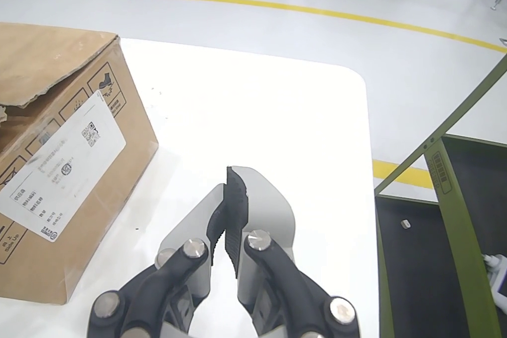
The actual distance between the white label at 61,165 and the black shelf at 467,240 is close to 67.6 cm.
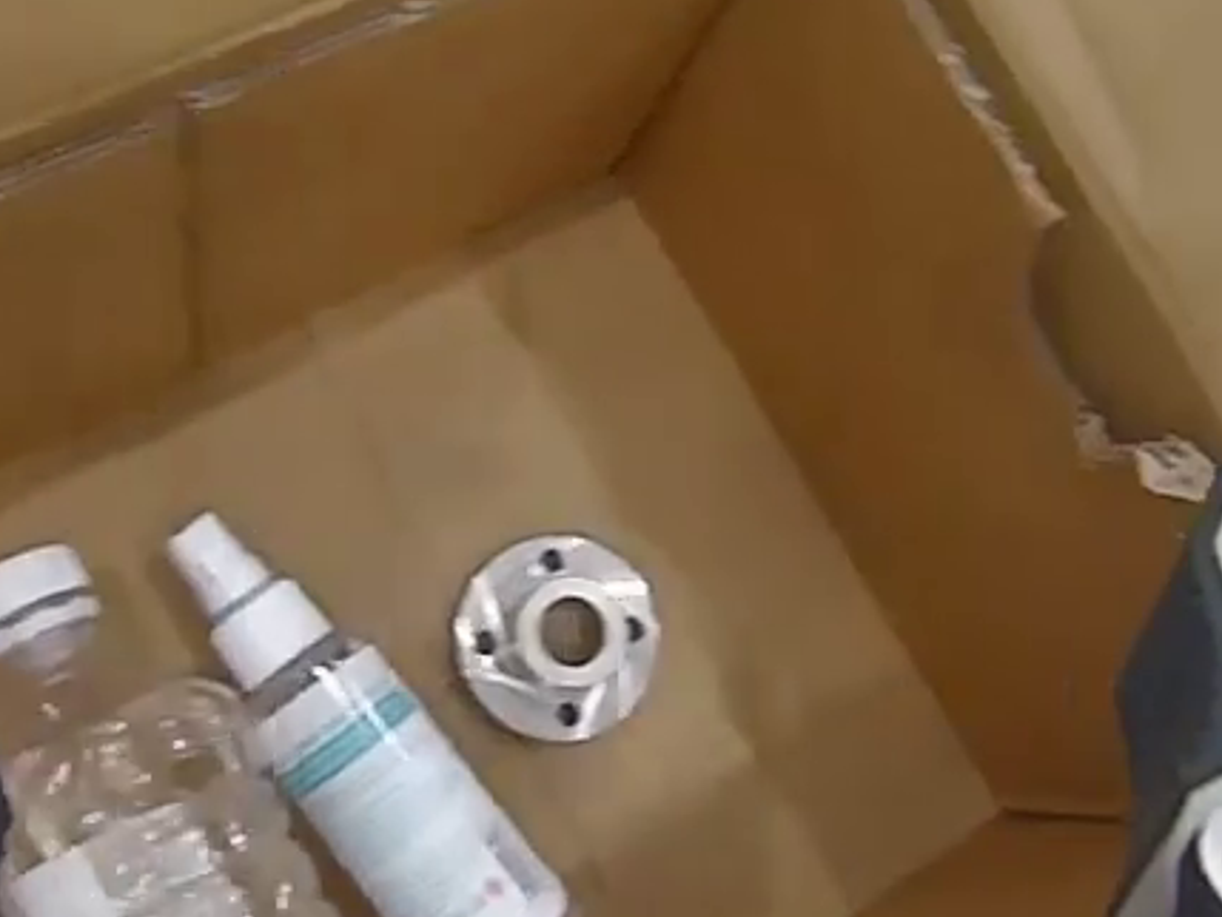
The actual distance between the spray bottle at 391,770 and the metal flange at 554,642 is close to 6.4 cm.
